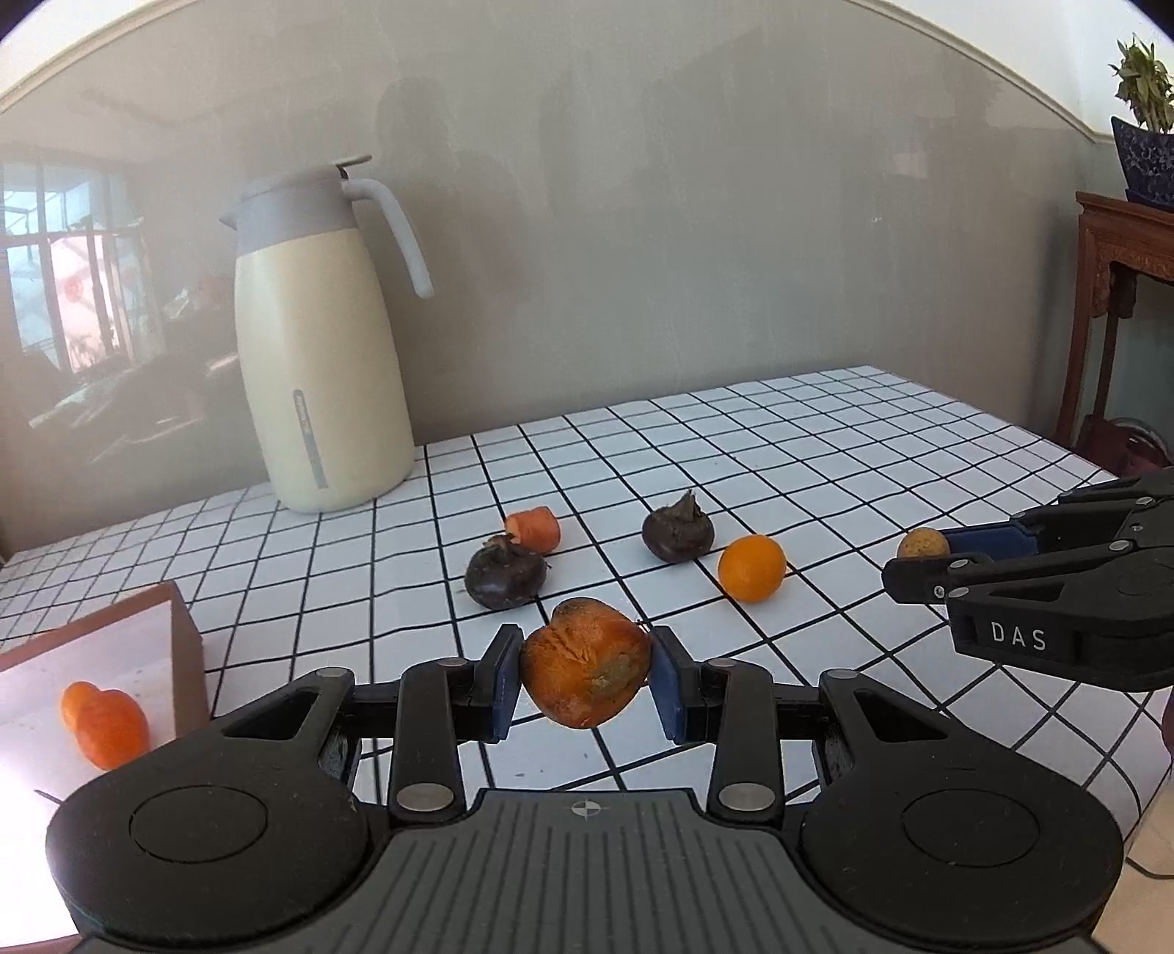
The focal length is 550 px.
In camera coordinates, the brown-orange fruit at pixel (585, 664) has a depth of 134 mm.
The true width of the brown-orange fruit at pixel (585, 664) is 33 mm.
